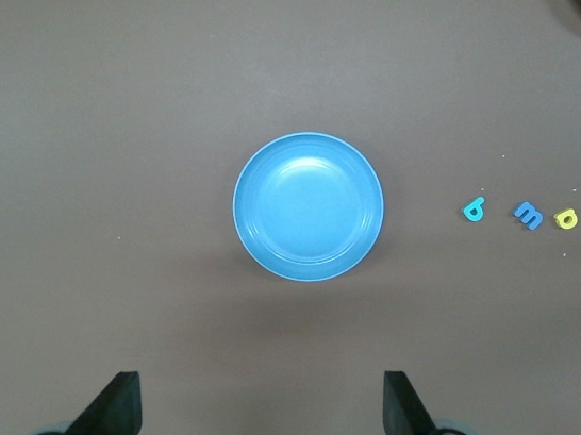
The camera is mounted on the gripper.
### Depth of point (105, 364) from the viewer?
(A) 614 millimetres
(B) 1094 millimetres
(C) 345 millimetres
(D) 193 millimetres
A

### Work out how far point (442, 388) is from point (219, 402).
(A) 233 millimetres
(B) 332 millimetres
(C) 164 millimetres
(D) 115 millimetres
B

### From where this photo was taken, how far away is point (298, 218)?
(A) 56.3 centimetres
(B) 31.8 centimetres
A

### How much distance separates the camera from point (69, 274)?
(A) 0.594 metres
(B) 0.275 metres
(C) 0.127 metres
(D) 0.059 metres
A

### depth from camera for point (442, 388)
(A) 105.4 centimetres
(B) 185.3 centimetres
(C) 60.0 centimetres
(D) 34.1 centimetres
C

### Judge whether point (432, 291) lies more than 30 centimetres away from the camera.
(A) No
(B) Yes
B

